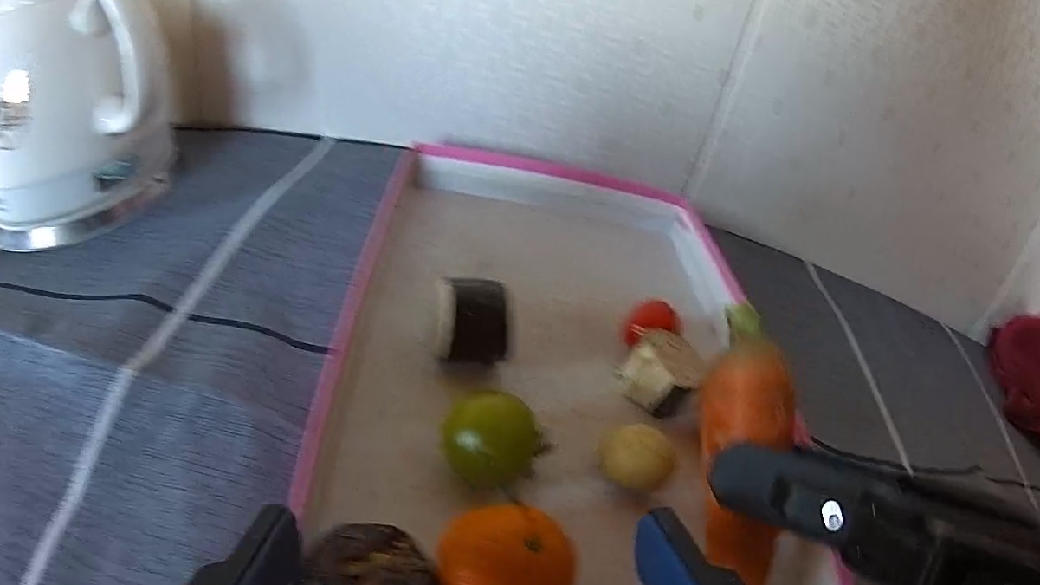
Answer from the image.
If the carrot seen at (746,403) and the white kettle seen at (68,89) exchange spots in this image, where does the white kettle seen at (68,89) sit relative to the carrot seen at (746,403), left or right?
right
Using top-left origin pixel coordinates, which of the carrot seen at (746,403) or the white kettle seen at (68,89) has the maximum vertical coordinate?
the carrot
If we keep only the pixel columns to the right of the white kettle seen at (68,89)'s center, is the green fruit seen at (492,438)'s center kept?
yes
If the image is covered over from the top downward, is the green fruit seen at (492,438) hidden before the white kettle seen at (68,89)?
no
If the image were flipped only top to bottom, which side of the green fruit seen at (492,438) would the carrot seen at (746,403) be on, left or right?
right
